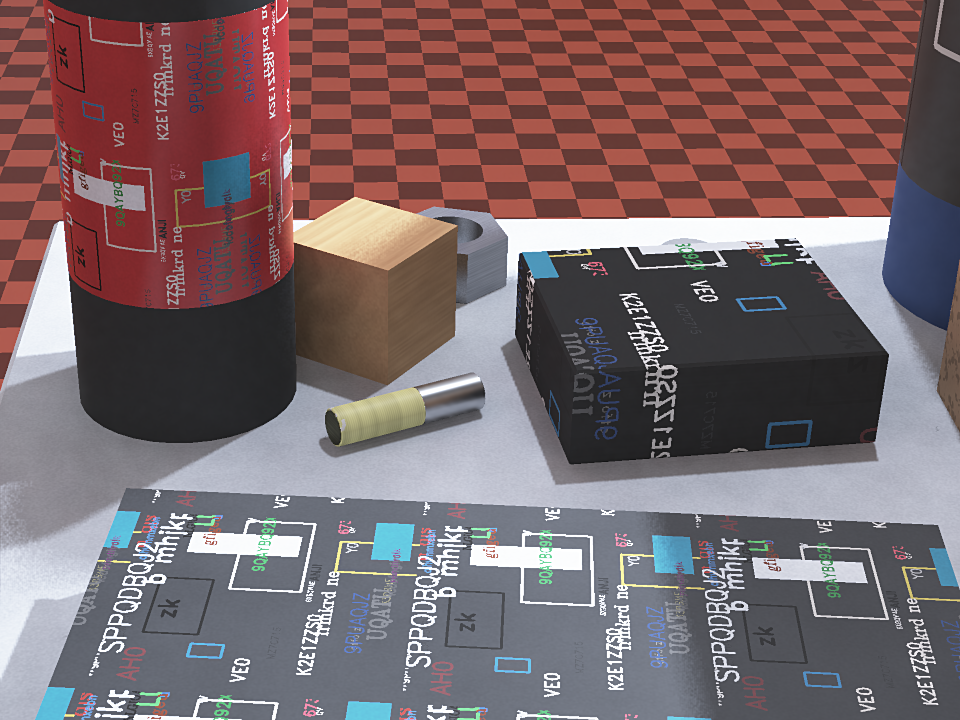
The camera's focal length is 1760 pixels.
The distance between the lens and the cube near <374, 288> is 485 millimetres.
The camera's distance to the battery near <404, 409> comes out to 470 millimetres.
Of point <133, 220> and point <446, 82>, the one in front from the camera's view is point <133, 220>.
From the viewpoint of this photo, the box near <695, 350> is 461 millimetres away.
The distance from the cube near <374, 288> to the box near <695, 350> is 90 millimetres.
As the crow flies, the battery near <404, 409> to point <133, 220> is 88 millimetres.
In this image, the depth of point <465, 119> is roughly 2350 millimetres.
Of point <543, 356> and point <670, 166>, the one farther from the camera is point <670, 166>.
